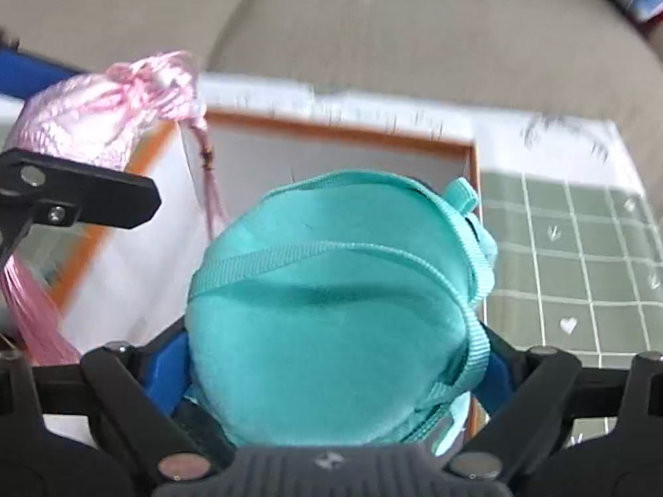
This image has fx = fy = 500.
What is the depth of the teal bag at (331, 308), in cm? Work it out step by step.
True size ~ 6.9 cm
Edge pixels: (187, 308), (477, 308)
Size in pixels = 477 - 187 = 290 px
Depth = focal length * true size / size in pixels = 500 * 6.9 / 290 = 11.9 cm
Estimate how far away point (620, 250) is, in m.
0.39
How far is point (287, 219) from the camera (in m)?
0.13
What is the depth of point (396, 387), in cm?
10.1
